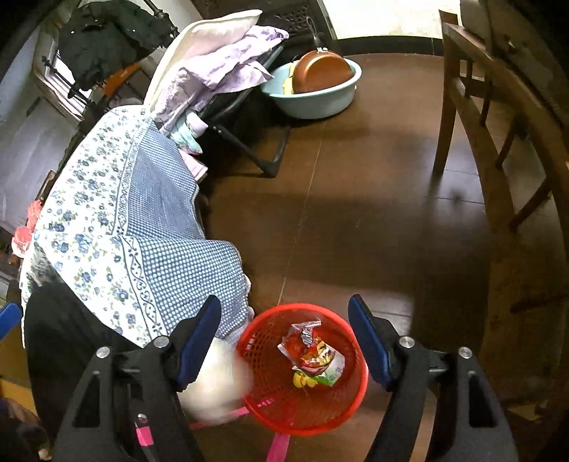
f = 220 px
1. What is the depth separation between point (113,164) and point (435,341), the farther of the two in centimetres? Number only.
5
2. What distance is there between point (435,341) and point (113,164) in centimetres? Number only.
74
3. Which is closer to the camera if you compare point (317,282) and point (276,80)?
point (317,282)
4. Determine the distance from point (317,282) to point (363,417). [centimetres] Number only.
35
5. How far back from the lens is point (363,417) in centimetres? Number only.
34
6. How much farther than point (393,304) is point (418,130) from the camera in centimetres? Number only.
13
